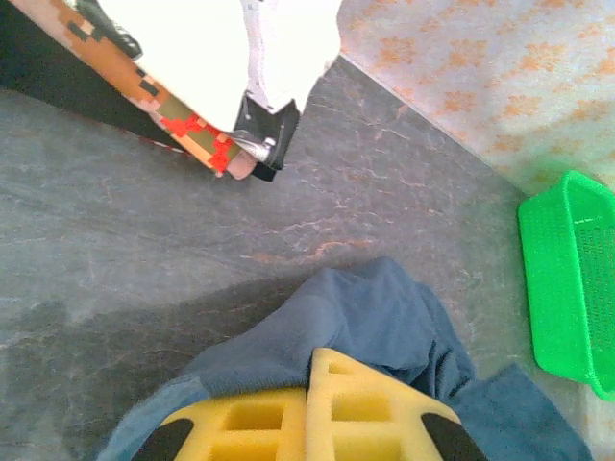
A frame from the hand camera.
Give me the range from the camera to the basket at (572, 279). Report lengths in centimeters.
58.5 centimetres
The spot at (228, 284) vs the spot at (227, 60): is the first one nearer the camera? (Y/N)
N
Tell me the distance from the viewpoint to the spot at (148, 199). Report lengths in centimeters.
33.7 centimetres
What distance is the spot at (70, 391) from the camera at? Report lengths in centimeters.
28.0 centimetres
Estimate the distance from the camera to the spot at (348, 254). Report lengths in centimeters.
45.6 centimetres
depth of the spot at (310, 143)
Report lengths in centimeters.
45.6 centimetres
